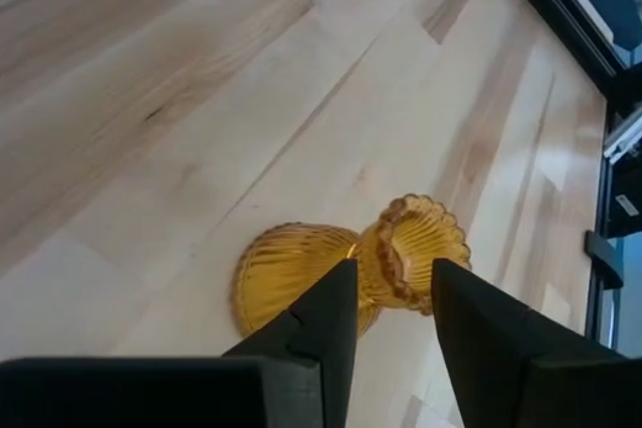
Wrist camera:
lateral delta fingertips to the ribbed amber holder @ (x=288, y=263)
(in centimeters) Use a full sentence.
Compared with the fingertips, the ribbed amber holder sits off to the side by 4.5 centimeters to the left.
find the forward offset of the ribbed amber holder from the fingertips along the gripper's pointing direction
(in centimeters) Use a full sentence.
The forward offset of the ribbed amber holder from the gripper's fingertips along the gripper's pointing direction is 7.3 centimeters.
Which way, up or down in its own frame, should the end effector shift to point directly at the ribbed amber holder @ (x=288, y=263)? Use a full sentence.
In the gripper's frame, the vertical direction toward the ribbed amber holder @ (x=288, y=263) is down.
